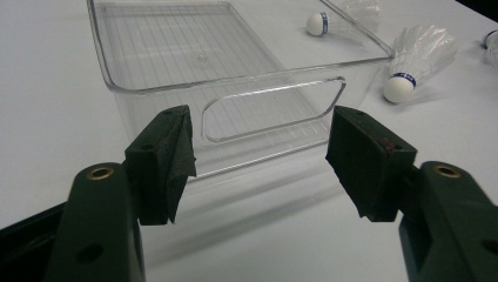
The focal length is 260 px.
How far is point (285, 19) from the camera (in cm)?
34.5
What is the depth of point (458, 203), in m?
0.060
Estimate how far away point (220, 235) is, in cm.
14.2
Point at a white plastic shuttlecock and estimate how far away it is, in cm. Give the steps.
Position in the image: (424, 46)
Endpoints: (385, 82), (445, 29)
Size in the image = √((445 − 385)² + (82 − 29)²) = 80 px
Real size ≈ 7.6 cm
Depth = focal length × real size / size in the image = 260 × 7.6 / 80 = 24.7 cm
